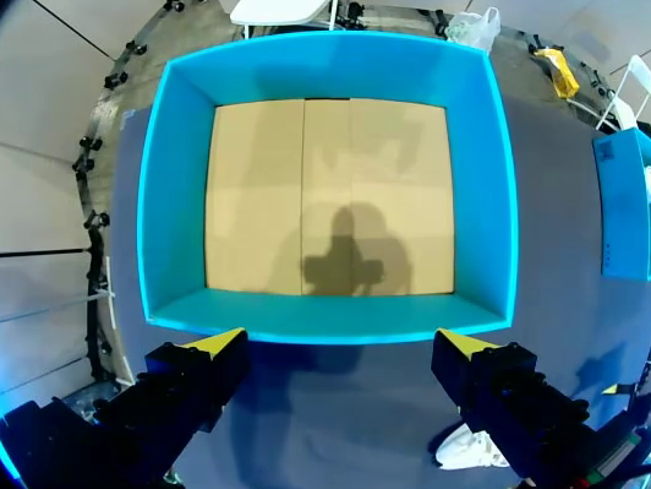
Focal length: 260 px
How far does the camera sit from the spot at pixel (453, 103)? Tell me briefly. 29 centimetres or so.
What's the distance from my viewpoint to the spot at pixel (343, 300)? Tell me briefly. The depth is 32 centimetres.
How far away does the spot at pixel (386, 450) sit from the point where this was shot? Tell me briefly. Estimated at 35 centimetres.
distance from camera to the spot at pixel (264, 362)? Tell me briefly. It's 36 centimetres away.
